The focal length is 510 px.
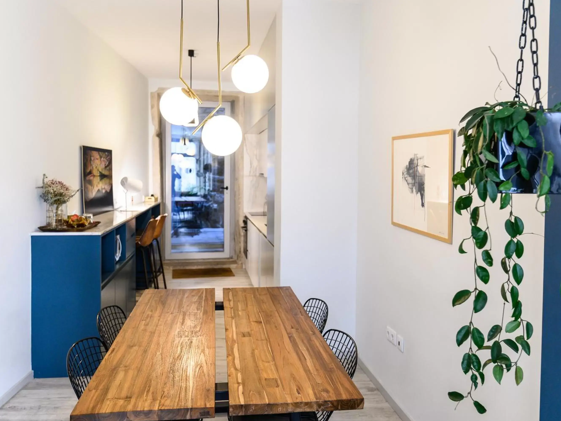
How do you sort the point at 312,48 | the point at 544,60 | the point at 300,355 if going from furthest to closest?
the point at 312,48 → the point at 300,355 → the point at 544,60

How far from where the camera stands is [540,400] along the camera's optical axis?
1.86m

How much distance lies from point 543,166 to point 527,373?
103 centimetres

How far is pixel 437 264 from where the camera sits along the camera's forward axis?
2700mm

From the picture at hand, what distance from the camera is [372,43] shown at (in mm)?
3668

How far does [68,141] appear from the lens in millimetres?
4228

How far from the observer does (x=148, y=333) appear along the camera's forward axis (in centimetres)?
244

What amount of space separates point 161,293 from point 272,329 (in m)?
1.04

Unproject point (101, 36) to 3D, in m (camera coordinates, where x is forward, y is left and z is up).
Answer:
(5.01, 1.77, 1.73)

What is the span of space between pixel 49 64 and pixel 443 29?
113 inches

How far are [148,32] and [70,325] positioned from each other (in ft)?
9.17

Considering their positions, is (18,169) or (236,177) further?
(236,177)

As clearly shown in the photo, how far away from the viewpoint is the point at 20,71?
3.36 meters

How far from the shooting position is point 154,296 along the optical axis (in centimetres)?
317

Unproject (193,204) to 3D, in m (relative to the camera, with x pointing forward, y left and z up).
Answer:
(8.07, 1.38, 0.09)

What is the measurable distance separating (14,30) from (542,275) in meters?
3.34

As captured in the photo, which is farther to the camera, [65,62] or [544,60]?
[65,62]

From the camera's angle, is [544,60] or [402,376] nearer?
[544,60]

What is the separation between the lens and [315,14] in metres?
3.88

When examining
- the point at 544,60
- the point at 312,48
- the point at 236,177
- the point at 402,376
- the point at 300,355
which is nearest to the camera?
the point at 544,60

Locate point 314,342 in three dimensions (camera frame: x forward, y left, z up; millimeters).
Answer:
(2358, -159, -612)

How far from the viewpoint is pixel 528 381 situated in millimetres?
1963

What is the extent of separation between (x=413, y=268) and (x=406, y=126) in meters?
0.86
